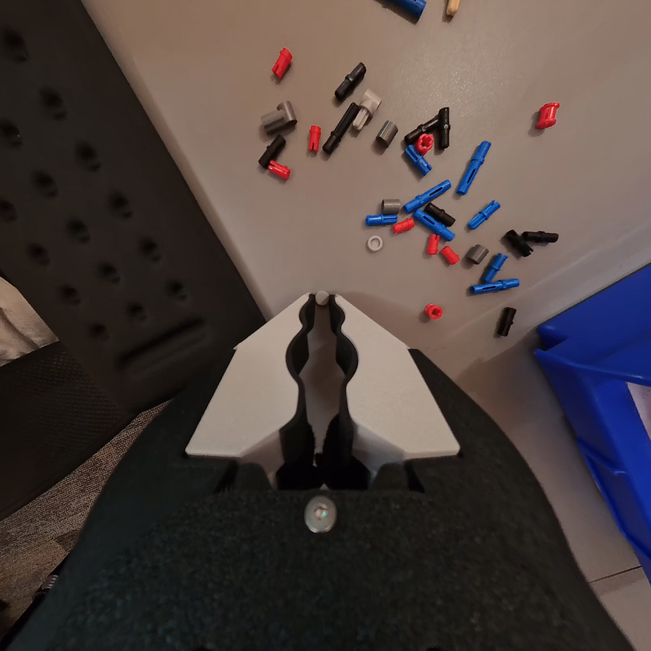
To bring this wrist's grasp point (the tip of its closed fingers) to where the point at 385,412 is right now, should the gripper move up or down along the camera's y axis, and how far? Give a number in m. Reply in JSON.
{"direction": "down", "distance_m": 0.038}

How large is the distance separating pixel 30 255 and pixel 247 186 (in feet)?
0.349

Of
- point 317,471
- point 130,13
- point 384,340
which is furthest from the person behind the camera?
point 317,471

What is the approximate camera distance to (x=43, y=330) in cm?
25.2

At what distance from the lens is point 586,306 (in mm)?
146

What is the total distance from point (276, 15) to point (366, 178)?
0.254 feet

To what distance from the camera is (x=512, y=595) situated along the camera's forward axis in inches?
1.59

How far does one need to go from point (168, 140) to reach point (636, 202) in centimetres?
23.9

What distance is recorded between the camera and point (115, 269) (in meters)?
0.130

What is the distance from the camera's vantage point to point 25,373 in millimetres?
188

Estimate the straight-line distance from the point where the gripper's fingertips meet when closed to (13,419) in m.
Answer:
0.242

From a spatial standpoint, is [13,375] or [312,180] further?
[13,375]

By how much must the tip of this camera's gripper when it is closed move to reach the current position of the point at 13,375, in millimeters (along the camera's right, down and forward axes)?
(-215, 50, 36)

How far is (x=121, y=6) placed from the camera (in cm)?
12.0

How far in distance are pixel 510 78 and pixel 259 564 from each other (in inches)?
7.83

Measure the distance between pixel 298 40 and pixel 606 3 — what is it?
5.33 inches

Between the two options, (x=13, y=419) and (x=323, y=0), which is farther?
(x=13, y=419)

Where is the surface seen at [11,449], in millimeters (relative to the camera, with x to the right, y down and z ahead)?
(-231, 91, 201)

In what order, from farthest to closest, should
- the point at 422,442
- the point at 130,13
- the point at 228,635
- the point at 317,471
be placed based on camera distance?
1. the point at 317,471
2. the point at 130,13
3. the point at 422,442
4. the point at 228,635

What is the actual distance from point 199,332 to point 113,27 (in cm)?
14.1

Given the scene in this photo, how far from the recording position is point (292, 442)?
0.072 meters

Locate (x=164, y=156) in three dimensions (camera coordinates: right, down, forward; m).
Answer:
(-0.074, -0.078, 0.126)

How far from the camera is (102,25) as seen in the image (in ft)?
0.399

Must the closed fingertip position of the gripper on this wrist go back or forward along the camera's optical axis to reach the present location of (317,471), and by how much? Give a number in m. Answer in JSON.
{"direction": "forward", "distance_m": 0.030}

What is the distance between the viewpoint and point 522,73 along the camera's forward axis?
4.98 inches

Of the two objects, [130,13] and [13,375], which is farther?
[13,375]

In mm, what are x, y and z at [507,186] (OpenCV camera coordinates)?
(93, -71, 139)
